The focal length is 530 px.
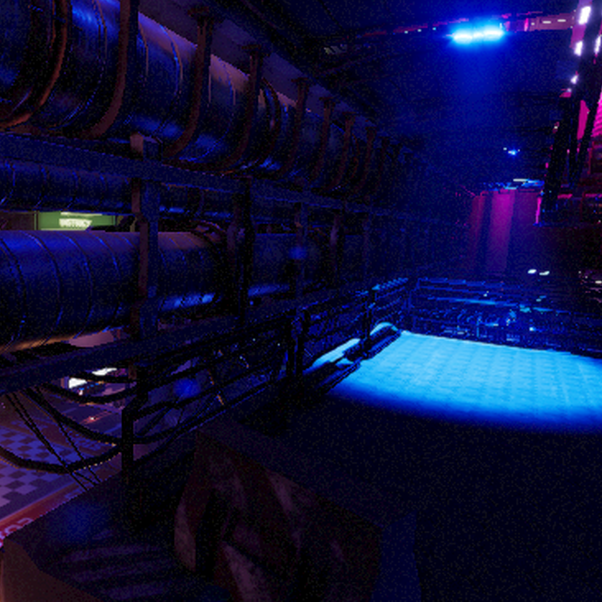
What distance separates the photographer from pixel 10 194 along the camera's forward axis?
223 inches

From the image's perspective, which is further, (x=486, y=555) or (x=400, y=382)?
(x=400, y=382)

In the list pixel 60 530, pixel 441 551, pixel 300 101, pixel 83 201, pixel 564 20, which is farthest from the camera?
pixel 564 20

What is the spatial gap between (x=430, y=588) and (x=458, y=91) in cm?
1219

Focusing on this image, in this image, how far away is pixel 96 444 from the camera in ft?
117

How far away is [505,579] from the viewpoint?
360 centimetres

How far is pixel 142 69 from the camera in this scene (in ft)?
20.5

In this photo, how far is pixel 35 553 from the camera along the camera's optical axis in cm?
323

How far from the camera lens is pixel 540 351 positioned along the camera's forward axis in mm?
11102

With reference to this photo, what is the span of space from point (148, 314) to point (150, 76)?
2.95m

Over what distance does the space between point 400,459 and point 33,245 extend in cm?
442

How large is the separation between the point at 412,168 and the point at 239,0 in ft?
55.4

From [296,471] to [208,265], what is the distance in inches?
225

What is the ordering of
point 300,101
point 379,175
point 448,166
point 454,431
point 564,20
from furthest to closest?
point 564,20
point 448,166
point 379,175
point 300,101
point 454,431

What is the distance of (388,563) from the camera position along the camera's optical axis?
8.41ft

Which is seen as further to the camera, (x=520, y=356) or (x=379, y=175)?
(x=379, y=175)

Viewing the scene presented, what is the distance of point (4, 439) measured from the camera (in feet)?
115

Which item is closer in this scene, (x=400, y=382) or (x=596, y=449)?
(x=596, y=449)

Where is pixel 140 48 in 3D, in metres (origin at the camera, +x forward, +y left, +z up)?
(6.17, 1.93, 3.00)

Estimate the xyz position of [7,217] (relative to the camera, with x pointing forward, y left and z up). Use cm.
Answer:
(3783, 2224, 626)

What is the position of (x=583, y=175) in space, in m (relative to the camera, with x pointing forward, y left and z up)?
(30.86, -15.34, 6.89)

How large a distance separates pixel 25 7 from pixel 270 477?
15.5 feet

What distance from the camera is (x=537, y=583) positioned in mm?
3606
